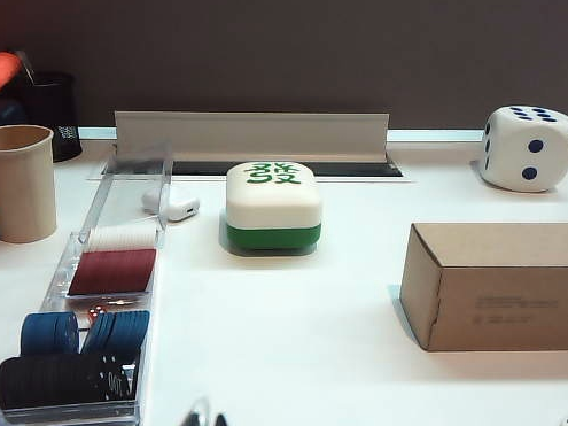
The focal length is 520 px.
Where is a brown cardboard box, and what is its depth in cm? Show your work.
Pixel: (483, 285)
Opposite edges: (506, 223), (506, 349)
Size in the image = 349 − 223 = 126 px
Physical size ≈ 8.9 cm
Depth = focal length × physical size / size in the image = 520 × 8.9 / 126 = 36.7 cm
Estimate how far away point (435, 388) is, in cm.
32.7
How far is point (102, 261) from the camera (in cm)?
39.1
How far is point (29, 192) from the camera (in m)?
0.465
